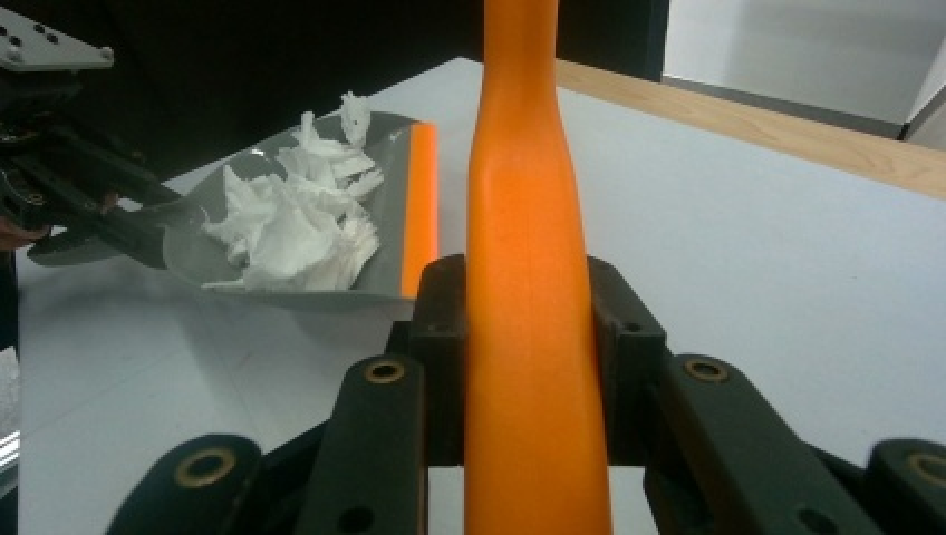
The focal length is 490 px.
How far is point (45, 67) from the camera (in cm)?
24.3
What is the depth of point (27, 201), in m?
0.240
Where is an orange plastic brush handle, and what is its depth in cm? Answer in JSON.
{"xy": [534, 451], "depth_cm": 7.3}
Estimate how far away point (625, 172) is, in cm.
37.3
